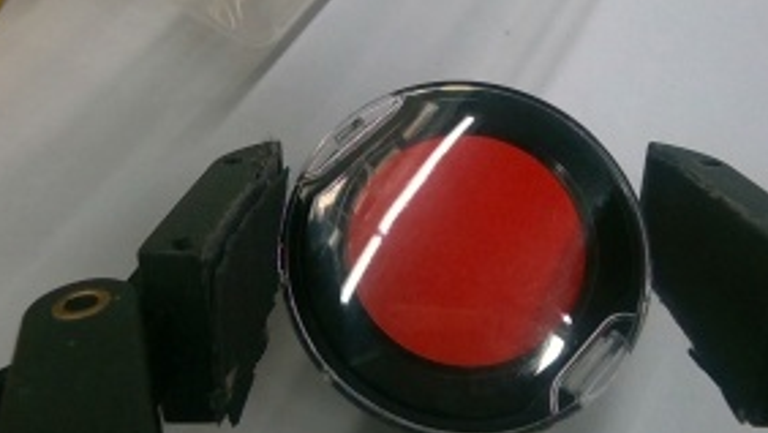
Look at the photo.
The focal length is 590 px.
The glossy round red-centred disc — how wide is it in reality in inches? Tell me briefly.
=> Just about 1.4 inches.
